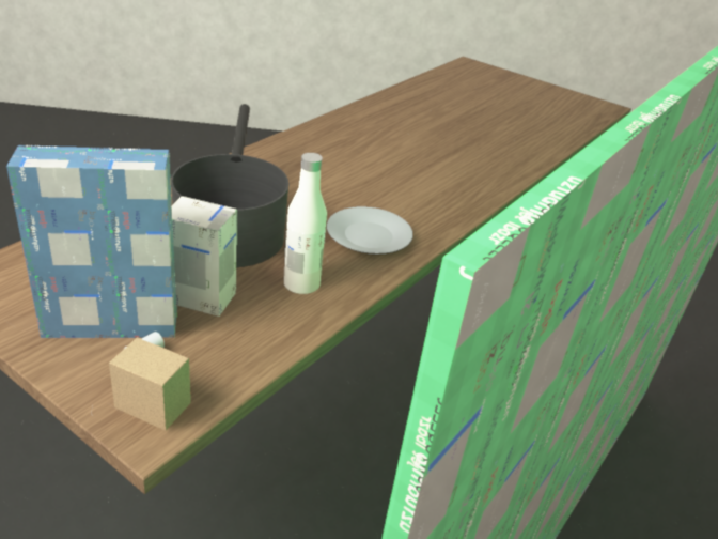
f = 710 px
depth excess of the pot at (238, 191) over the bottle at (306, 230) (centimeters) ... 24
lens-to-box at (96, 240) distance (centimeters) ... 91
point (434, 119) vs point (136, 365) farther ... point (434, 119)
